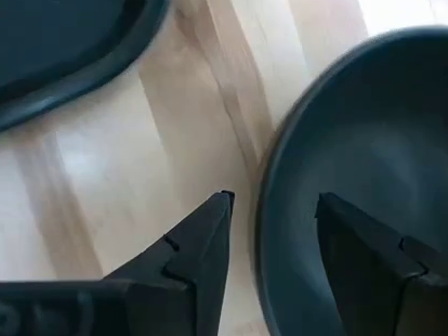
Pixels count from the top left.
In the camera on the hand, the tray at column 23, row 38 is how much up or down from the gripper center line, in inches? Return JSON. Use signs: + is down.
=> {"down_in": -2}
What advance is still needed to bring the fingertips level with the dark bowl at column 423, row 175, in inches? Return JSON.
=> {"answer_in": 3}
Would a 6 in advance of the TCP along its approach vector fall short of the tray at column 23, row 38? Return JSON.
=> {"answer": false}
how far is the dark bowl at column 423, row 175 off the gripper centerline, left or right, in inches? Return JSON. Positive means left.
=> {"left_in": -3}
